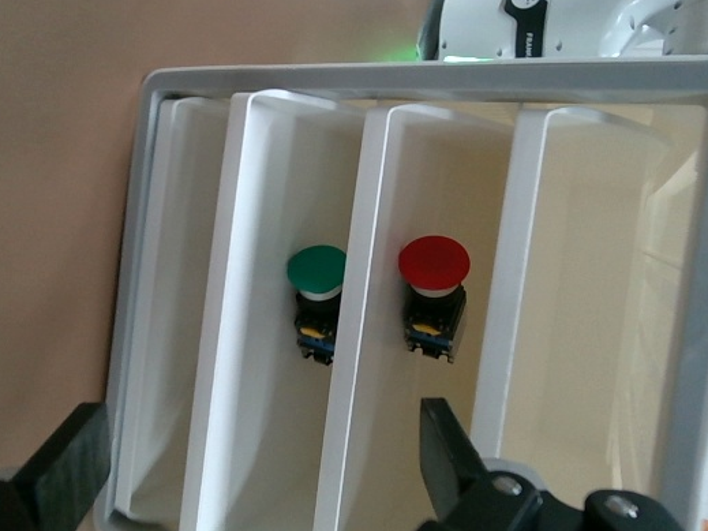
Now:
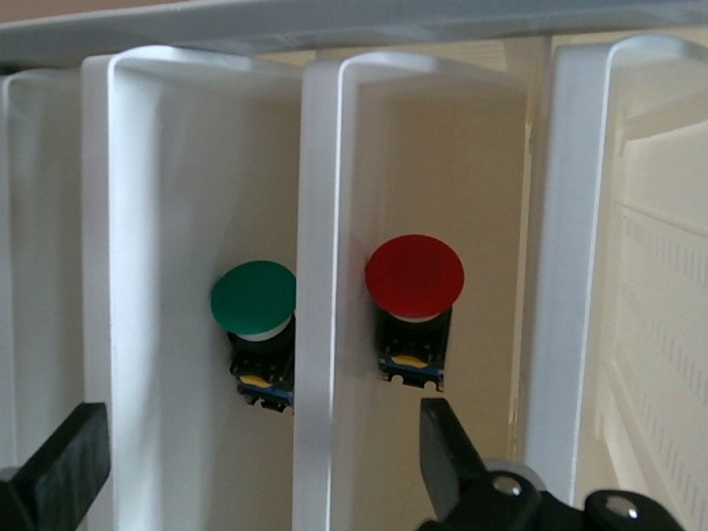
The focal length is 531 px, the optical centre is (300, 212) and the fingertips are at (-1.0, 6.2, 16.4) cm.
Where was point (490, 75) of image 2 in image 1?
[491, 124]
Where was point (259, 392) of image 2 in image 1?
[313, 345]
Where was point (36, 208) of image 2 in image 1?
[180, 192]
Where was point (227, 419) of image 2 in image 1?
[288, 362]
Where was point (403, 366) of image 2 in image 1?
[421, 334]
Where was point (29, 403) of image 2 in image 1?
[155, 327]
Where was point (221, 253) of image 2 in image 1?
[298, 235]
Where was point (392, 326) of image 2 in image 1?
[416, 301]
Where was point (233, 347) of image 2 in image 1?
[299, 306]
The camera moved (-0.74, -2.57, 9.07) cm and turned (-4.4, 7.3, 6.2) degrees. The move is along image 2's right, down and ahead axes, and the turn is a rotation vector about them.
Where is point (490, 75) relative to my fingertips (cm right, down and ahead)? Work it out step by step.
In image 1: (491, 124)
Lens distortion: small
With the camera's turn undone = (491, 124) rotated by (4.4, -7.3, -6.2) degrees = (408, 69)
Disparity in x = 408 - 490 = -82 px
Pixels from centre = 408 - 300 = 108 px
Depth = (focal length * move right - pixels from centre * move ahead) / disparity = (531 * (-0.74) - 108 * 9.07) / (-82) = (-392.94 - 979.56) / (-82) = -1372.5 / (-82) = 16.7 cm
Right of the camera = (x - centre x) * depth / focal length = (490 - 300) * 16.7 / 531 = 6.0 cm
Down from the camera = (y - centre y) * depth / focal length = (75 - 212) * 16.7 / 531 = -4.3 cm
Offset = (right, down, depth) - fingertips = (6.0, -4.3, 16.7) - (-1.0, 6.2, 16.4) = (7.0, -10.5, 0.3) cm
Between the fingers? no
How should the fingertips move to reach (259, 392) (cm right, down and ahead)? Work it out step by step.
In image 1: (313, 345)
Lens distortion: small
With the camera's turn undone = (313, 345) rotated by (4.4, -7.3, -6.2) degrees = (258, 304)
Disparity in y = 304 - 392 = -88 px
Pixels from centre = 304 - 212 = 92 px
Depth = (focal length * move down - pixels from centre * move ahead) / disparity = (531 * (-2.57) - 92 * 9.07) / (-88) = (-1364.67 - 834.44) / (-88) = -2199.11 / (-88) = 25.0 cm
Right of the camera = (x - centre x) * depth / focal length = (259 - 300) * 25.0 / 531 = -1.9 cm
Down from the camera = (y - centre y) * depth / focal length = (392 - 212) * 25.0 / 531 = 8.5 cm
Offset = (right, down, depth) - fingertips = (-1.9, 8.5, 25.0) - (-1.0, 6.2, 16.4) = (-0.9, 2.3, 8.6) cm
Between the fingers? no
